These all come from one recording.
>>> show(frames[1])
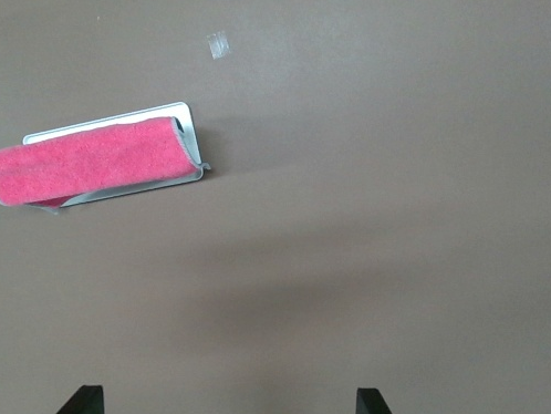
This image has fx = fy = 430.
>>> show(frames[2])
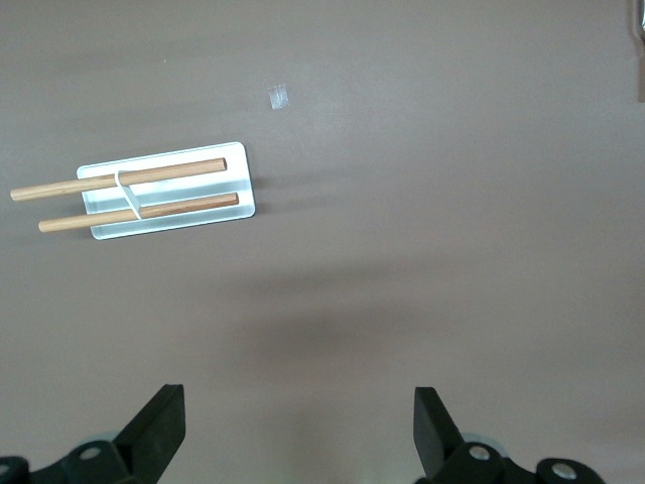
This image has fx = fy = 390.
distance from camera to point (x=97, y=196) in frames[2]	22 inches.
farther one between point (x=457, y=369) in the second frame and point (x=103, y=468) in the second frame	Point (x=457, y=369) in the second frame.
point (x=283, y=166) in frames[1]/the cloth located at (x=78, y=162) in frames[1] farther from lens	Point (x=283, y=166) in frames[1].
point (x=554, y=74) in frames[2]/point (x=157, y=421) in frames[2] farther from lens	Point (x=554, y=74) in frames[2].
